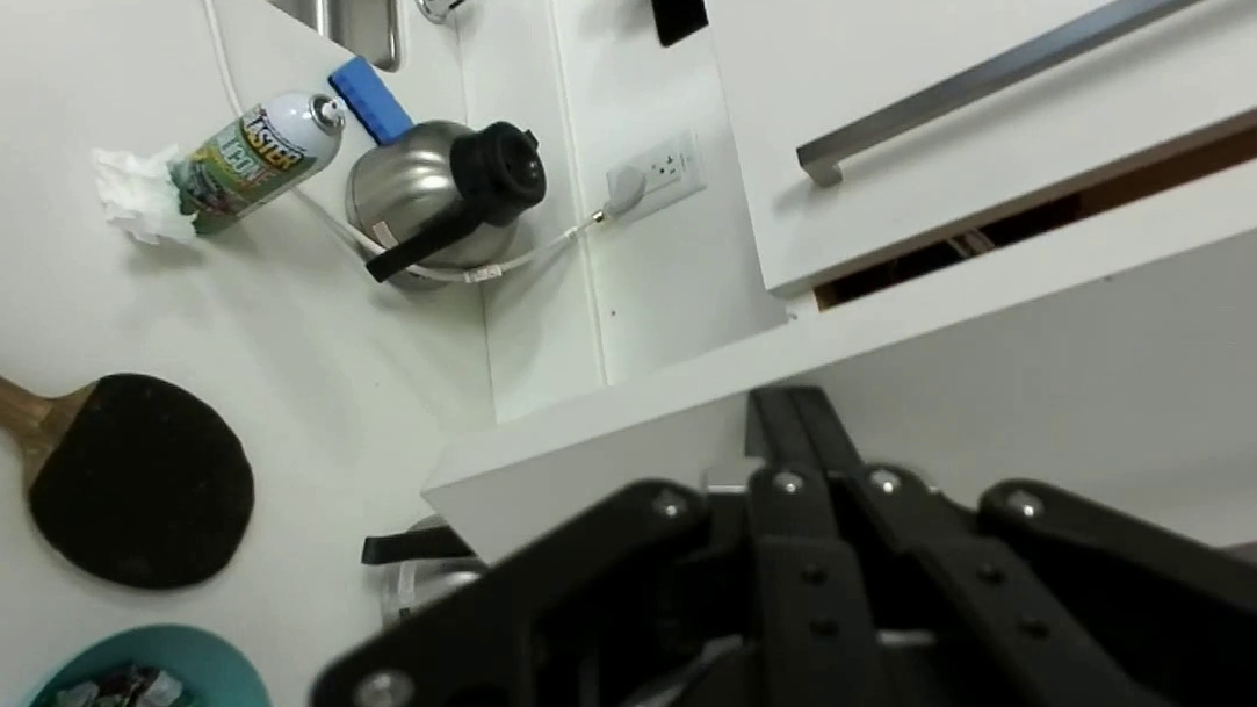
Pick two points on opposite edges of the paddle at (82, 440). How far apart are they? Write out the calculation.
Real size ≈ 12.3 cm
Edge pixels: (25, 498), (148, 375)
Apparent size = sqrt((148 - 25)^2 + (498 - 375)^2) = 174 px
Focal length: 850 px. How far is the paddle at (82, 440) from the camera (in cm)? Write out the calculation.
Distance from the camera = focal length * real size / apparent size = 850 * 12.3 / 174 = 60.1 cm
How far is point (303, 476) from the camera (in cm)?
76.8
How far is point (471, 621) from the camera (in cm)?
9.6
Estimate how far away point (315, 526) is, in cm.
76.2
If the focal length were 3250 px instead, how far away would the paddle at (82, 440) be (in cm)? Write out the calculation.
Distance from the camera = focal length * real size / apparent size = 3250 * 12.3 / 174 = 229.7 cm
